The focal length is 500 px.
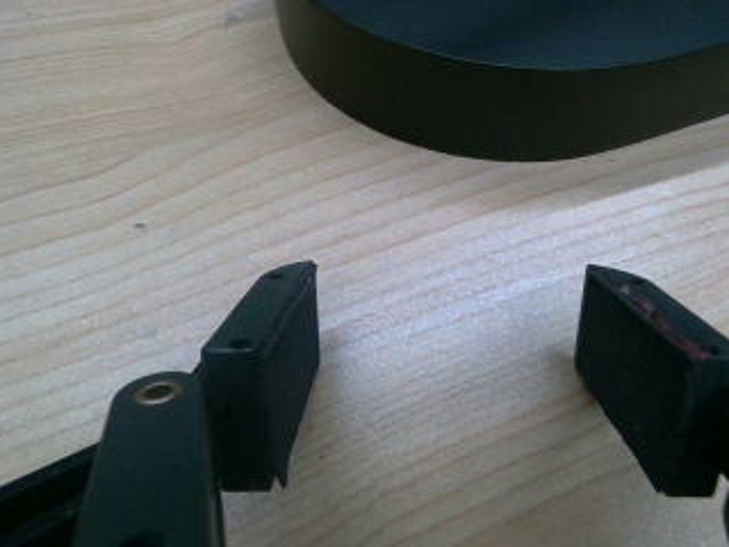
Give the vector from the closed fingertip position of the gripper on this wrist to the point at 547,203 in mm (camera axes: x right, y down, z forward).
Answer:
(29, -26, 13)

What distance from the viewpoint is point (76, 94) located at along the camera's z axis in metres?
0.155

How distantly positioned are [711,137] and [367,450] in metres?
0.129

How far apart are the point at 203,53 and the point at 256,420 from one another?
13.7 centimetres

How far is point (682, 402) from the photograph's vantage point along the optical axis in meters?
0.062

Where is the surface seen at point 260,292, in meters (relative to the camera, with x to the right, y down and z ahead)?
(-0.017, 0.003, 0.082)

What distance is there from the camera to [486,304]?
112 millimetres

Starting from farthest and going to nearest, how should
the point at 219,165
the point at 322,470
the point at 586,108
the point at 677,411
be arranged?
the point at 219,165, the point at 586,108, the point at 322,470, the point at 677,411

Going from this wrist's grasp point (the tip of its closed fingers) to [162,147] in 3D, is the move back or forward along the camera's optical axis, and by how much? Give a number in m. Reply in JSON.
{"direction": "forward", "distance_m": 0.030}

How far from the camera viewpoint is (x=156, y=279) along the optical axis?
4.73 inches

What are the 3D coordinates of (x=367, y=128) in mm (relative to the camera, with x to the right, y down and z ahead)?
(1, -41, 142)

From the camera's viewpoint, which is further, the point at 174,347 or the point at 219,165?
the point at 219,165

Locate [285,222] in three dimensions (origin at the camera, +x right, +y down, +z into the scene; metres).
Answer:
(-0.020, -0.013, 0.127)

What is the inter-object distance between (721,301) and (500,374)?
56 mm

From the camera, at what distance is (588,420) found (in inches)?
3.82

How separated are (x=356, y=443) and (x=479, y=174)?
7.6cm

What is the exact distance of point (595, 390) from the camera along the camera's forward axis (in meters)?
0.090

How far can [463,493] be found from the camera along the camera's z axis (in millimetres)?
92

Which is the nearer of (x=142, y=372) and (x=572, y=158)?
(x=142, y=372)

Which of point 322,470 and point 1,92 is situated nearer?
point 322,470

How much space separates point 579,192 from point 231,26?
0.126 metres

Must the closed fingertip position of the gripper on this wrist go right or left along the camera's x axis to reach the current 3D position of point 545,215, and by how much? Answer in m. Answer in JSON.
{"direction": "right", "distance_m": 0.028}

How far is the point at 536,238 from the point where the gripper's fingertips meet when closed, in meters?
0.030

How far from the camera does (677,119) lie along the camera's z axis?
0.131 m

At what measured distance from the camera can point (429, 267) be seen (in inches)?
4.62

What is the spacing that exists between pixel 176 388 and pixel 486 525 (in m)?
0.061

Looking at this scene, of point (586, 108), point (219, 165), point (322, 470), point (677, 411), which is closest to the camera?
point (677, 411)
